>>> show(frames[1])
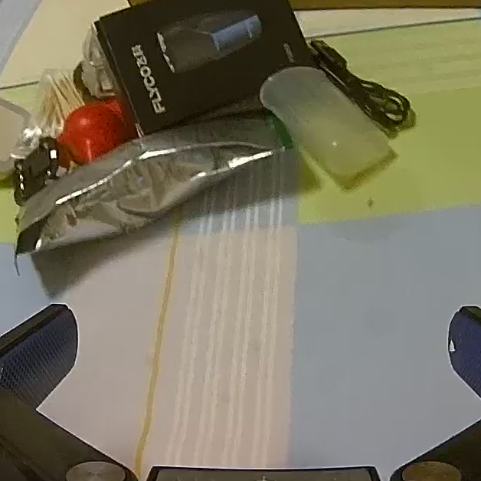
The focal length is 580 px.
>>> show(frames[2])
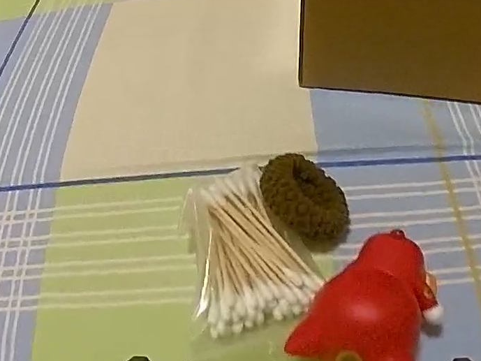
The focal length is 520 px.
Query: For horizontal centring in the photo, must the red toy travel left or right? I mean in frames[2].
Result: Left
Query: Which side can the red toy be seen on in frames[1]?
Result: Left
